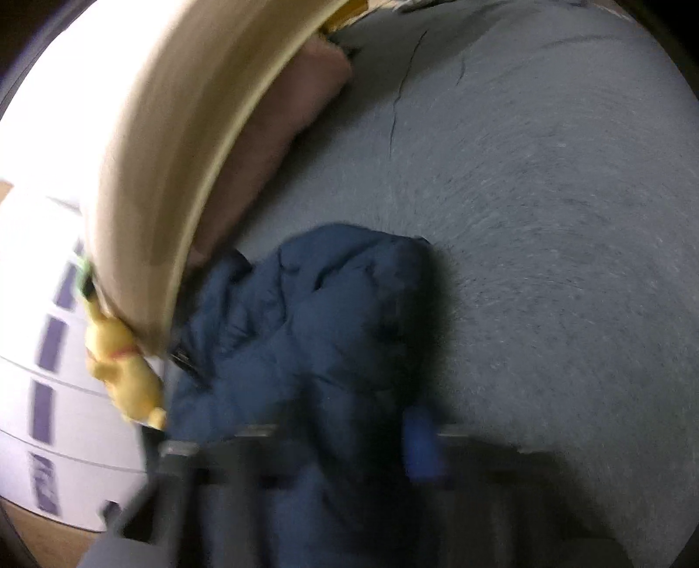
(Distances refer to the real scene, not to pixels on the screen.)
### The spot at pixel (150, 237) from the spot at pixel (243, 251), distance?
About 7.6 in

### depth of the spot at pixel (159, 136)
About 8.9 in

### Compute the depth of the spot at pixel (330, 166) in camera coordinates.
About 9.7 in

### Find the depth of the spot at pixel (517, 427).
About 3.2 in

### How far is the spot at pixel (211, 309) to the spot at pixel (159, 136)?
About 9.5 in

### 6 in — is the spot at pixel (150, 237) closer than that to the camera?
No

